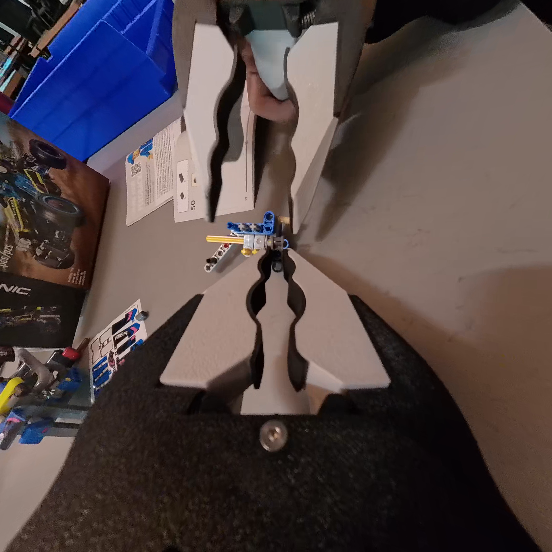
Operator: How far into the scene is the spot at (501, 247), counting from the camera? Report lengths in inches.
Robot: Around 4.7 in.
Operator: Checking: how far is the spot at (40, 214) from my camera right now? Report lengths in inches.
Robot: Roughly 10.5 in.
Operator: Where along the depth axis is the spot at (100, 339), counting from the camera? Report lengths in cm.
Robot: Roughly 24.8 cm from the viewpoint.
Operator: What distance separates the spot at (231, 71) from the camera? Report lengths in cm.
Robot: 12.5 cm from the camera.
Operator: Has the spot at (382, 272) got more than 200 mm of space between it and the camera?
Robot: no
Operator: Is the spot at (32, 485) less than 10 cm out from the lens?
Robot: no
